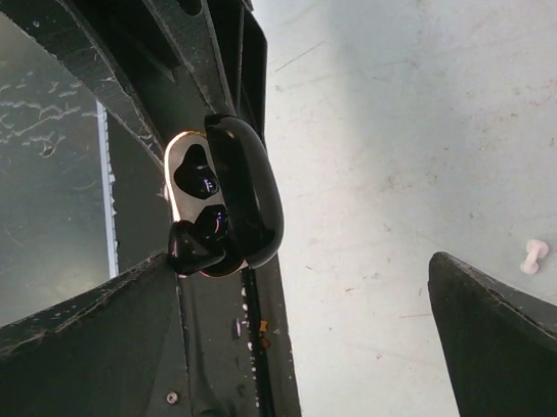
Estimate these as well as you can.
How far off is the spot at x=358, y=20 from the spot at x=410, y=224 (centimeters)?
Answer: 19.6 centimetres
Does the spot at x=44, y=223 sit beyond the 20 centimetres mark from the camera? Reply YES or NO.
Answer: YES
Estimate the camera's range to the spot at x=207, y=279. Answer in centimeters.
Answer: 39.9 centimetres
20 centimetres — is the spot at x=58, y=173 closer than that to the camera? Reply YES or NO.
Answer: NO
What's the distance from my viewpoint to the spot at x=487, y=291 (centimeters)?
Answer: 10.0 centimetres
What distance is the spot at x=424, y=129 from the camera at (centimeters)?
Answer: 37.6 centimetres
In this picture, how far from the camera is the spot at x=358, y=20 (centimeters)?
Answer: 40.6 centimetres
What depth would a depth sensor at the camera report for the spot at x=410, y=224 (centimeters)?
Answer: 36.7 centimetres
